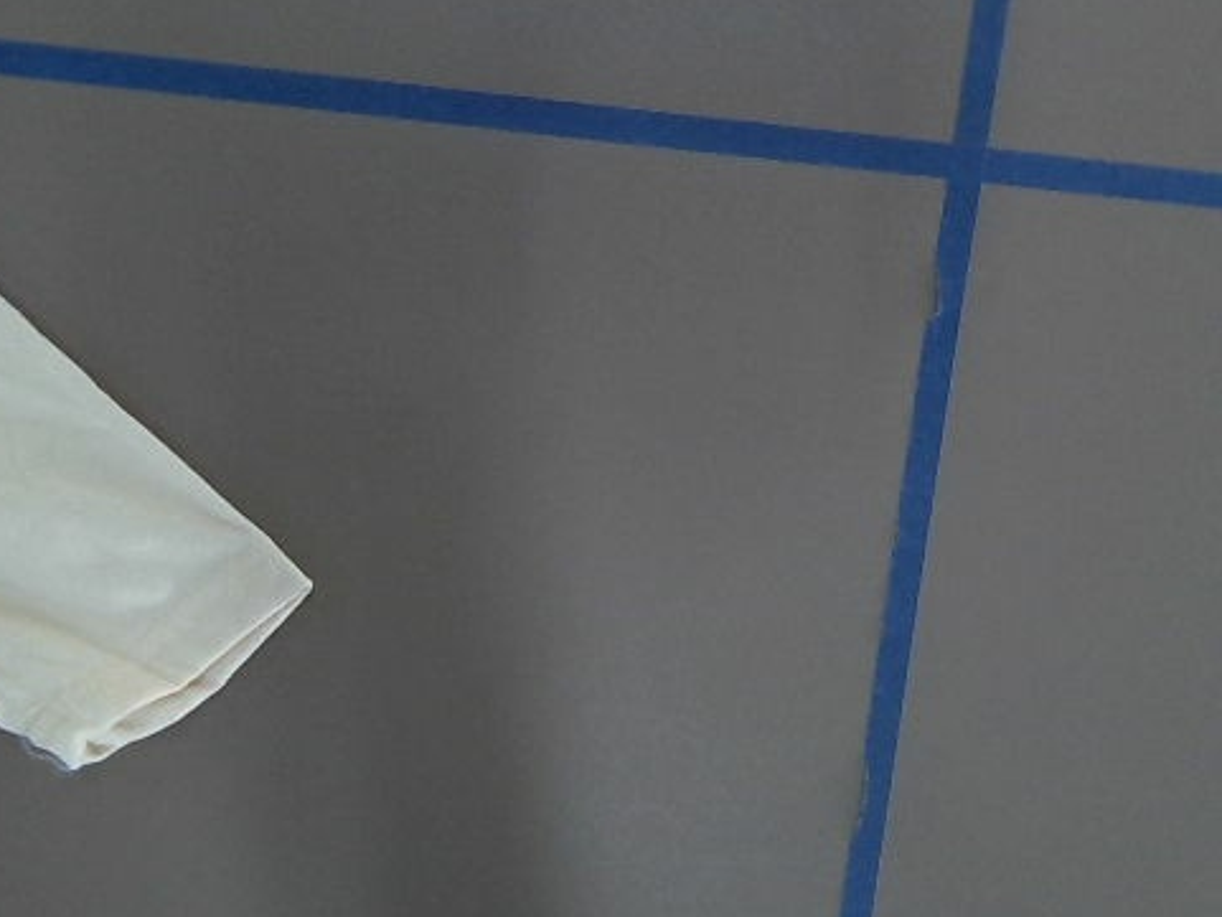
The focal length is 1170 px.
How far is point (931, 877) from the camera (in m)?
0.368
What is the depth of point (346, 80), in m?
0.339
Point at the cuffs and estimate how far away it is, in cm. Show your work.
Location: (133, 643)
Edge pixels: (40, 748), (301, 576)
Apparent size = sqrt((301 - 40)^2 + (748 - 576)^2) = 313 px
Physical size ≈ 9.5 cm
Depth = focal length * physical size / apparent size = 1170 * 9.5 / 313 = 35.5 cm
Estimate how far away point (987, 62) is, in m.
0.336
